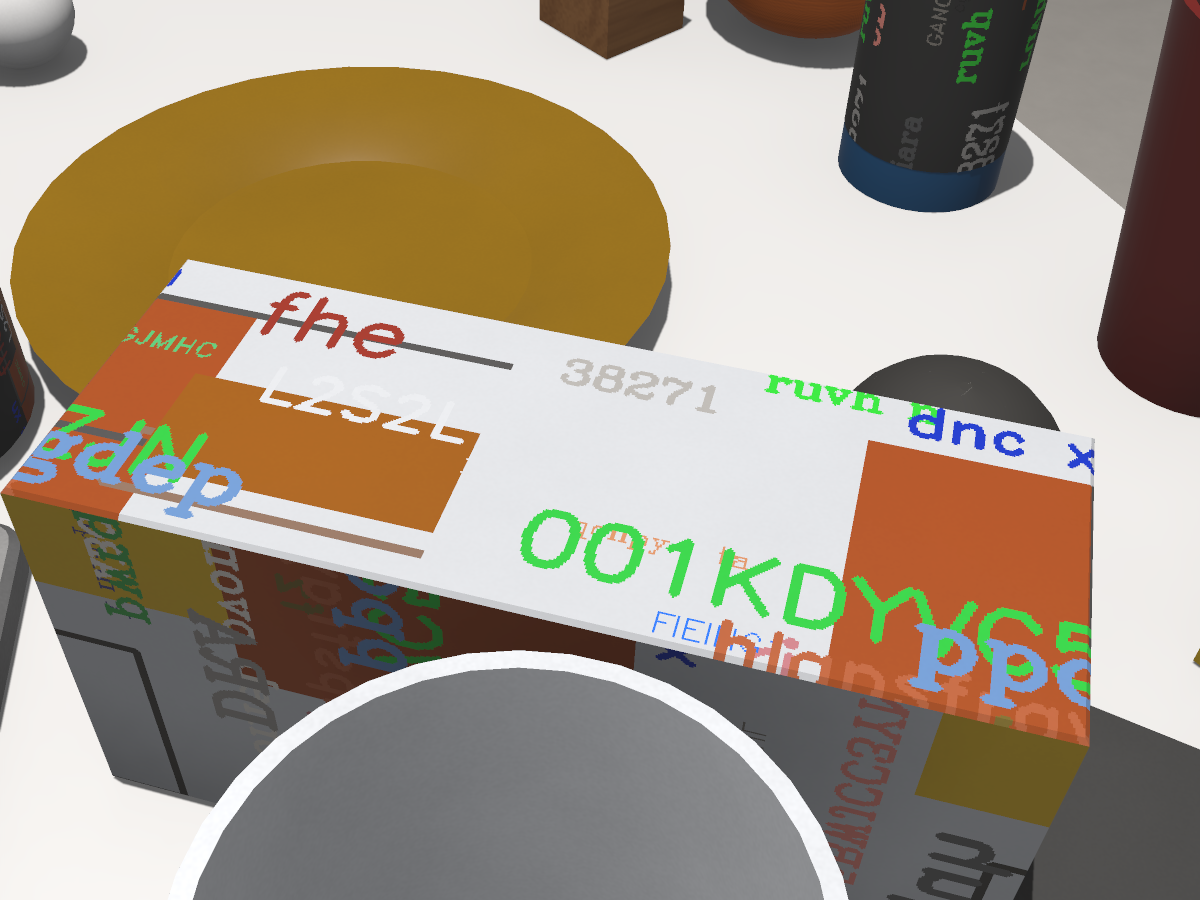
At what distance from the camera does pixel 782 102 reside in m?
0.487

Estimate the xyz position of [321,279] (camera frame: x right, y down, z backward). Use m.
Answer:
(-0.081, -0.049, -0.401)

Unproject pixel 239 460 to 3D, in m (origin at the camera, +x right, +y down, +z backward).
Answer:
(-0.061, 0.002, -0.233)

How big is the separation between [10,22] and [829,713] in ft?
1.269

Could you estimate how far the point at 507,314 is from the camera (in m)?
0.393

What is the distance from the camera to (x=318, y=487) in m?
0.229

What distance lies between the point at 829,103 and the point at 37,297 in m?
0.271

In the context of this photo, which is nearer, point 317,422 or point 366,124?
point 317,422

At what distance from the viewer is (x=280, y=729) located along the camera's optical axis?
0.256 meters

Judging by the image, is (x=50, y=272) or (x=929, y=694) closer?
(x=929, y=694)

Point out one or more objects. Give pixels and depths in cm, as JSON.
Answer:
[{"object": "box", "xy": [578, 522], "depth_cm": 22.5}]

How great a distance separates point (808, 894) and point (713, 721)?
0.026 meters

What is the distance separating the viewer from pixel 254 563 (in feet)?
0.728

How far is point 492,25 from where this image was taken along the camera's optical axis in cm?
52.0

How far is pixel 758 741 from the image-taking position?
21.9 centimetres

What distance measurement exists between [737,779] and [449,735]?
0.139ft

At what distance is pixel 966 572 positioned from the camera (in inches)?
8.67
